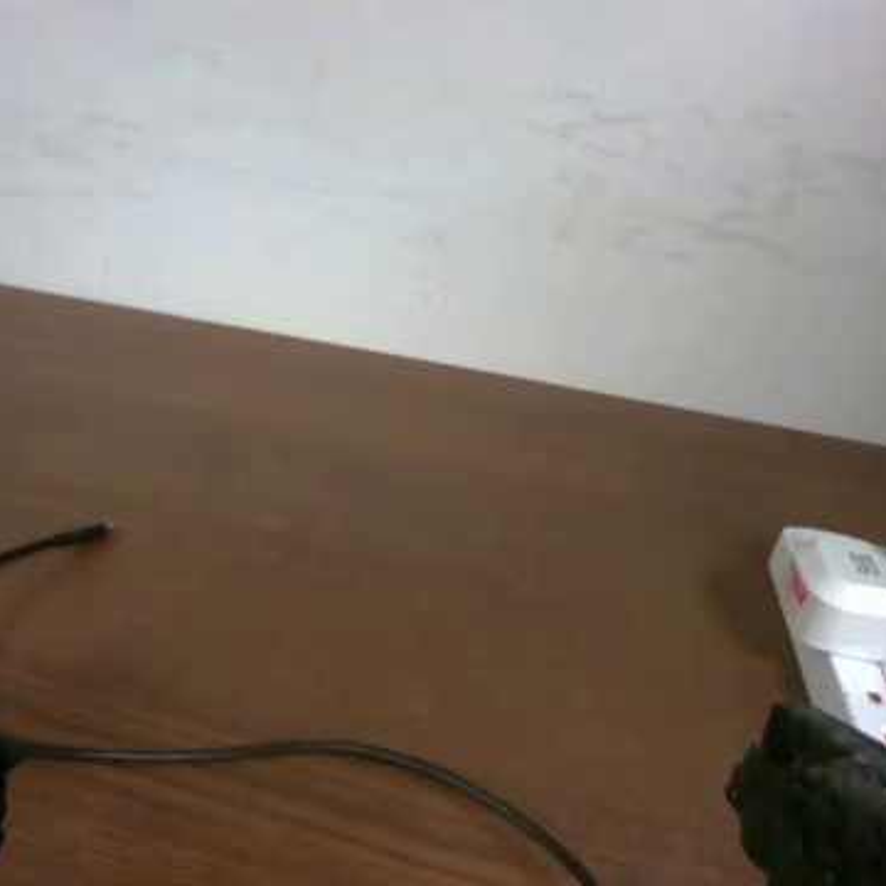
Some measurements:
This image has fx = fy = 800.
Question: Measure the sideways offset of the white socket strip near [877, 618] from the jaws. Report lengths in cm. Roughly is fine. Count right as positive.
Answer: 20

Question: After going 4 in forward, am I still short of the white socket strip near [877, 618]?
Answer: Yes.

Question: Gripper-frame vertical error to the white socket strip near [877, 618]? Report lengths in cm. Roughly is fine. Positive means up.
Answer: -13

